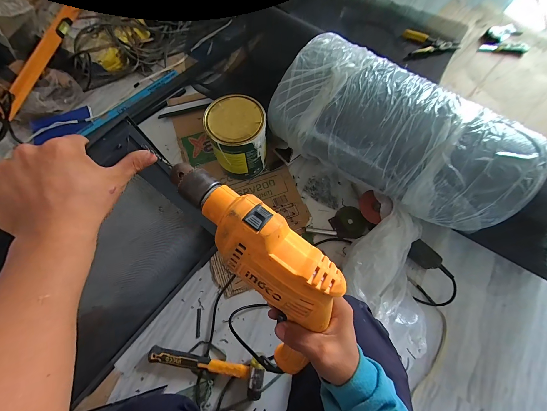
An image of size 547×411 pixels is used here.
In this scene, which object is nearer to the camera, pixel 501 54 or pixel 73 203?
pixel 73 203

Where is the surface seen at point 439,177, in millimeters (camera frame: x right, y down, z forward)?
(403, -69, 560)

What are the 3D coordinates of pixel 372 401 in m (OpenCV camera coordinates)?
(0.107, 0.212, 0.250)

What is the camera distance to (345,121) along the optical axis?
0.585m

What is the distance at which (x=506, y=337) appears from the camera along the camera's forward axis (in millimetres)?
660

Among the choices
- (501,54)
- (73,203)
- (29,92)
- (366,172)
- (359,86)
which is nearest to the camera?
(73,203)

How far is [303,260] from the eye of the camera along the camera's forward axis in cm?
23.3

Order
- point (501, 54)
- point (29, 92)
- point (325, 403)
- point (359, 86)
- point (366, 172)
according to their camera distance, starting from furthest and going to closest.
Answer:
1. point (501, 54)
2. point (29, 92)
3. point (366, 172)
4. point (359, 86)
5. point (325, 403)

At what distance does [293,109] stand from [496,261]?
2.494 feet

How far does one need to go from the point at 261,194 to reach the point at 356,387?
1.909 feet

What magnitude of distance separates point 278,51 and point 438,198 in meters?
0.768

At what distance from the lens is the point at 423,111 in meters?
0.548

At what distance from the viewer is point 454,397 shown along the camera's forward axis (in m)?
0.612

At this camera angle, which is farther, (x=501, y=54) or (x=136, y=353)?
(x=501, y=54)

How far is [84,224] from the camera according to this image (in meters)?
0.212

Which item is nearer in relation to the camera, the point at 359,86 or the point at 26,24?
the point at 359,86

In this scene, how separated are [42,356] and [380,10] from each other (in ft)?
5.315

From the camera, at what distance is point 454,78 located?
955mm

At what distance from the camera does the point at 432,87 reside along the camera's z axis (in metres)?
0.591

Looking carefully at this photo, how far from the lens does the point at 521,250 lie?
77.0 centimetres

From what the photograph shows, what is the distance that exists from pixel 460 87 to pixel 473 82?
0.074m

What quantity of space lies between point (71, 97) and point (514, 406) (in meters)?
1.726

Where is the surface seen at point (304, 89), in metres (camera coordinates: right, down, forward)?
(0.079, -0.298, 0.593)
